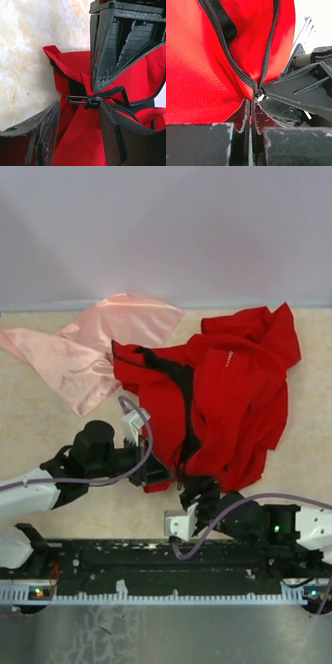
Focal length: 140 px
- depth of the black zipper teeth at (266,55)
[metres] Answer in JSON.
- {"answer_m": 0.146}
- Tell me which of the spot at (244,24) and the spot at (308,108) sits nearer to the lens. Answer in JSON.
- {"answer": "spot at (308,108)"}
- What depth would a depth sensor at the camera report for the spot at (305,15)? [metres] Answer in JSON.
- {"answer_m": 0.586}
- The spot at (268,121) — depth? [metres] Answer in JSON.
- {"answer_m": 0.083}
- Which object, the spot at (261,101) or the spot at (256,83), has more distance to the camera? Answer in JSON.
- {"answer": "spot at (261,101)"}
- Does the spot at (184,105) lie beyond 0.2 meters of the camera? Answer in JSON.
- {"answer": false}
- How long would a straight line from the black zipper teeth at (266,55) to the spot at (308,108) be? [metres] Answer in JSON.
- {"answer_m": 0.071}
